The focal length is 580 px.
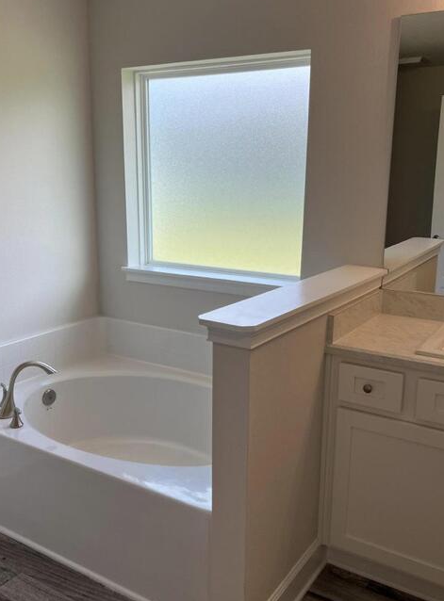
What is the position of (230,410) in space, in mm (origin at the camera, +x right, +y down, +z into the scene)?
(23, 294, 1547)

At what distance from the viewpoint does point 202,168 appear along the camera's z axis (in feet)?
9.74

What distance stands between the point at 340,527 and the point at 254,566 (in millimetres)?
497

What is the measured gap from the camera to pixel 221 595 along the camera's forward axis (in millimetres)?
1680

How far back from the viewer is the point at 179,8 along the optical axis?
2.65 m

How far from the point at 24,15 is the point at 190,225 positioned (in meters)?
1.24

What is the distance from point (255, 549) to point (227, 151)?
1.90 m

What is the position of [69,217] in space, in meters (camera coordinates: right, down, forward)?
(-0.79, -0.43, 2.99)

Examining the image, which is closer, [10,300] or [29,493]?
[29,493]

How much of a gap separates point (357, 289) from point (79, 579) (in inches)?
56.7

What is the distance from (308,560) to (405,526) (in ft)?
1.19

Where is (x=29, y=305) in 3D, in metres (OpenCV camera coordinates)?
(-0.95, 0.03, 2.84)

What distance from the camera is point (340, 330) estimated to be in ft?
6.58

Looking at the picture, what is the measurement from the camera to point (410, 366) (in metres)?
1.82

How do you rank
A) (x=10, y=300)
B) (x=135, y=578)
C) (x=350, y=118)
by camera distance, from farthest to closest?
(x=10, y=300) → (x=350, y=118) → (x=135, y=578)

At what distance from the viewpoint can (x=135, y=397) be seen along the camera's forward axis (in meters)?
2.97

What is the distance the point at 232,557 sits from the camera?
1.63m

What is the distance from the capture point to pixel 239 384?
1.52 meters

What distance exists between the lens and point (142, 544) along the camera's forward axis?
1881mm

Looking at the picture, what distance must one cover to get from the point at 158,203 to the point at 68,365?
1.00 meters

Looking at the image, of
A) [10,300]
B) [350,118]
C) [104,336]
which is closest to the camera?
[350,118]

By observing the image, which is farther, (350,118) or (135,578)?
(350,118)

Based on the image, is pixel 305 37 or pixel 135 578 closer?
pixel 135 578
